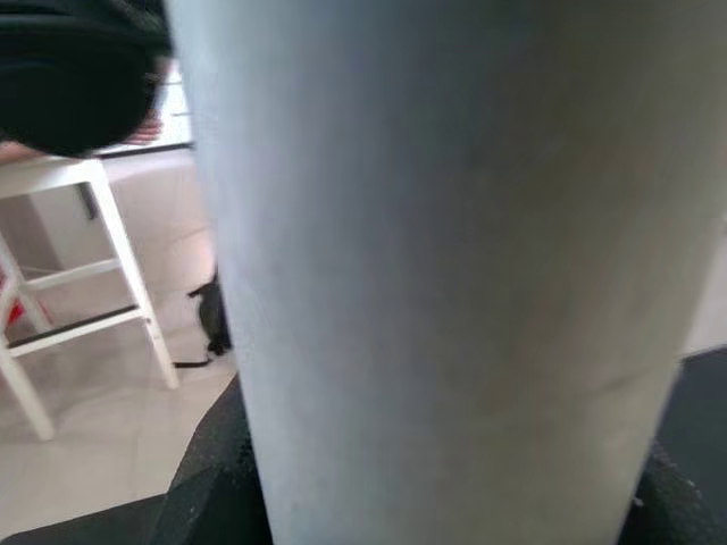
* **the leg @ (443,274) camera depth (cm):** 4.8
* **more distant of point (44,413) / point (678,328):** point (44,413)
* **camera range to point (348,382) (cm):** 5.4
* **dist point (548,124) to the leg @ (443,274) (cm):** 1.7
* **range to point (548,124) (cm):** 4.2
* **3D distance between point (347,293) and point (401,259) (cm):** 0.7
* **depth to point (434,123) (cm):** 4.3
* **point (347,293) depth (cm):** 5.0
